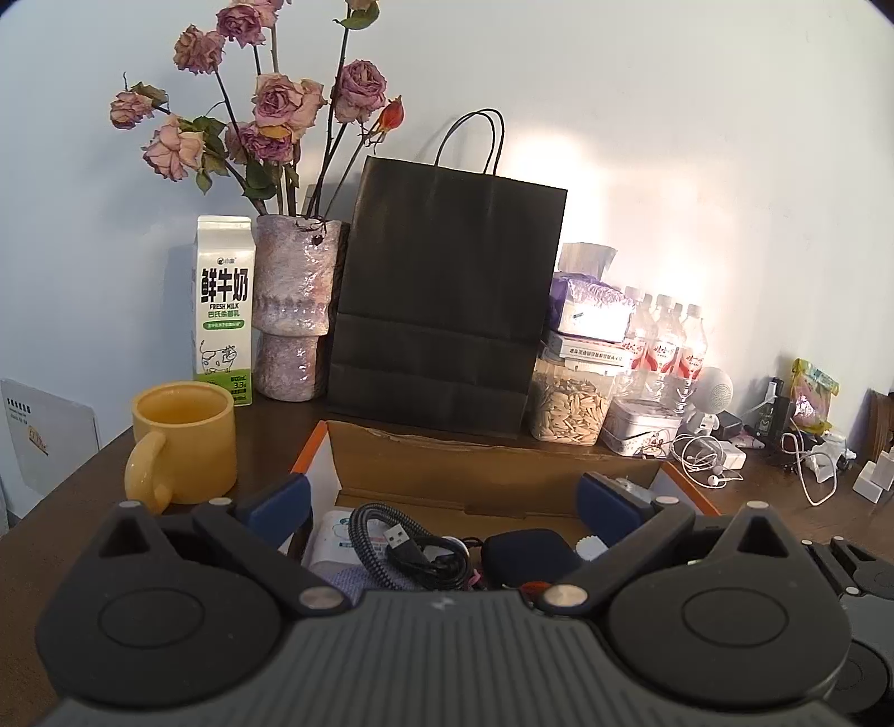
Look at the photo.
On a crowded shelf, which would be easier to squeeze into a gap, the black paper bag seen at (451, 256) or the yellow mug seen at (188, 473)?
The yellow mug
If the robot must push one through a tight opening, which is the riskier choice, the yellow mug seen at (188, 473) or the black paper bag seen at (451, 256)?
The black paper bag
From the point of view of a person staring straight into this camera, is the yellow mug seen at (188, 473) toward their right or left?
Right
